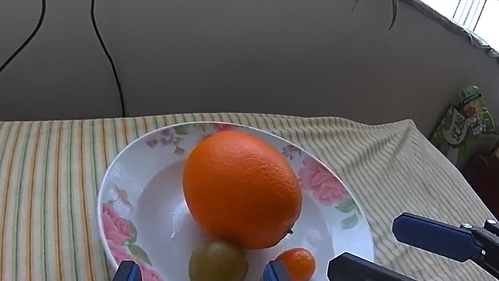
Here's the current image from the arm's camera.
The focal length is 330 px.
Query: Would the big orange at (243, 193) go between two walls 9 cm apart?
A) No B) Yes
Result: B
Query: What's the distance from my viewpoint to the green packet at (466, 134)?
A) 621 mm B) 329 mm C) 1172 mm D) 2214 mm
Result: A
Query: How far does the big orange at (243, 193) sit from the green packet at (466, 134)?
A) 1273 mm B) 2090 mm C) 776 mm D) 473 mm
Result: C
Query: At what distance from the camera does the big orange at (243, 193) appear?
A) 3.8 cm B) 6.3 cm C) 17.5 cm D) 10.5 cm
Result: C
